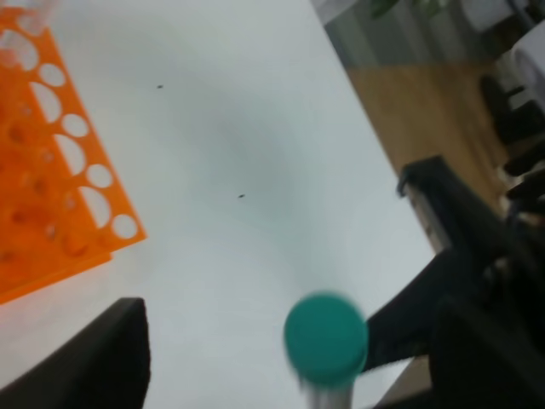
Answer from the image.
**camera-to-spot at x=279, y=34 minus camera-to-spot at x=99, y=209?**
Approx. 26.6 centimetres.

**Which is farther out, the spot at x=400, y=244 or the spot at x=239, y=320?**
The spot at x=400, y=244.

**Of the two, the spot at x=363, y=96 and the spot at x=402, y=270, which is closest to the camera?**
The spot at x=402, y=270.

**What's the camera's distance to the spot at x=424, y=108?**
Approx. 269.6 centimetres.

